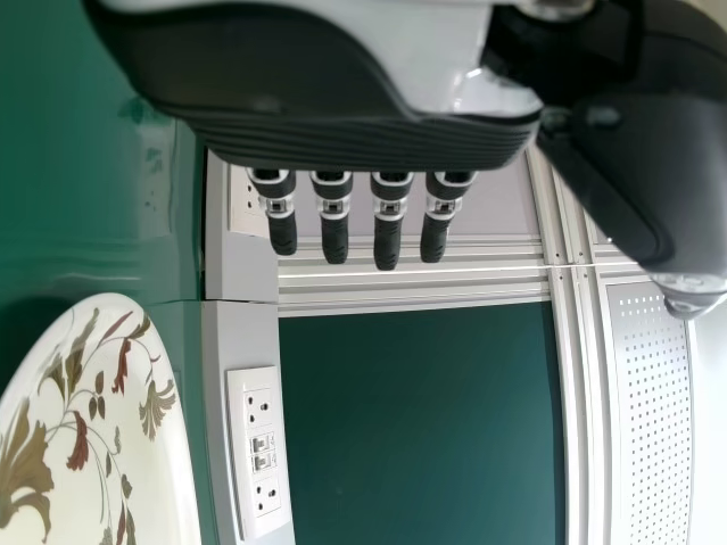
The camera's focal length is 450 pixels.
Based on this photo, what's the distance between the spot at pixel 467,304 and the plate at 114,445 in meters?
The distance separating the spot at pixel 467,304 and the plate at 114,445 is roughly 0.408 metres.
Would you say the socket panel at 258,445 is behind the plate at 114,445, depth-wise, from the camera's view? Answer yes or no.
yes
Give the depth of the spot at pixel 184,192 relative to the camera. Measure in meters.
From where the picture was taken, the spot at pixel 184,192 is about 0.364 metres away.
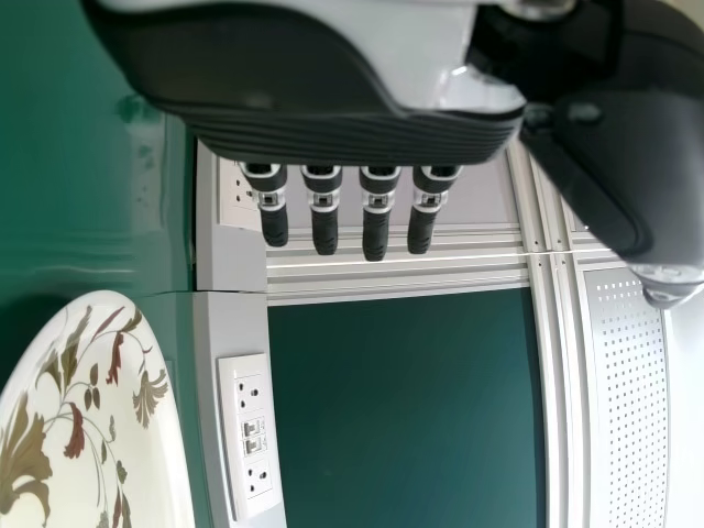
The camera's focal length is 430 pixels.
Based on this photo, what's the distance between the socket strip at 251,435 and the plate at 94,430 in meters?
The distance separating the socket strip at 251,435 and the plate at 94,430 is roughly 0.262 metres.
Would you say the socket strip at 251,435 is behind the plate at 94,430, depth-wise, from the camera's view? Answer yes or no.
yes
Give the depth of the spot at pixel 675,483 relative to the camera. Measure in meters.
From where the picture was taken, the spot at pixel 675,483 is about 0.535 metres away.
